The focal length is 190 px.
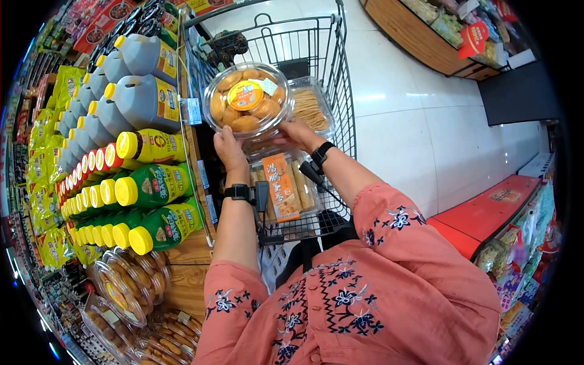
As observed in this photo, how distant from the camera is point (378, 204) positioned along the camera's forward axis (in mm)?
289

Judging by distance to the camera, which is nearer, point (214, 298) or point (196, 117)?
point (214, 298)

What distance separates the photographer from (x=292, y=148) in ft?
2.101

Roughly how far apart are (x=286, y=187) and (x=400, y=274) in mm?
434

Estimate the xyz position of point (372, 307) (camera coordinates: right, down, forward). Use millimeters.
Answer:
(103, 144, 157)

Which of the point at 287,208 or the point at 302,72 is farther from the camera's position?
the point at 302,72

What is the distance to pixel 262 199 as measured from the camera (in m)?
0.412

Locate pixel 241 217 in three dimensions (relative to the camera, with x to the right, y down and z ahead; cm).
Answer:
(-8.0, 7.4, 36.9)

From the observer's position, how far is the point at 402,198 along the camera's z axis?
27.1 cm

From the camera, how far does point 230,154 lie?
1.357 feet

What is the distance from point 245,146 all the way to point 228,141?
18.3 centimetres

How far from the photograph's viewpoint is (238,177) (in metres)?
0.401

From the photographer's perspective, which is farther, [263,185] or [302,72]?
[302,72]

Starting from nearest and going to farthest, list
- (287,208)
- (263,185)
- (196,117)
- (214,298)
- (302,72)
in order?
(214,298)
(263,185)
(196,117)
(287,208)
(302,72)

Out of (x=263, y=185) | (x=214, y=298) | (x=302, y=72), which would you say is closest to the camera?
(x=214, y=298)

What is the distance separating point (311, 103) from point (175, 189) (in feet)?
1.627

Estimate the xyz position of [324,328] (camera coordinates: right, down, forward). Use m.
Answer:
(0.046, 0.158, 0.150)

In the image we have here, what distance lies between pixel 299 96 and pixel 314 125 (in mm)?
116

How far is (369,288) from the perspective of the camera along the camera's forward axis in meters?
0.190

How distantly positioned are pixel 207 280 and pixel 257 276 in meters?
0.094

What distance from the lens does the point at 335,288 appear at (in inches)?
8.70

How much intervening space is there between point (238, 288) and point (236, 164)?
256 millimetres

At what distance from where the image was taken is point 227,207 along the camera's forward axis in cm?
37.1
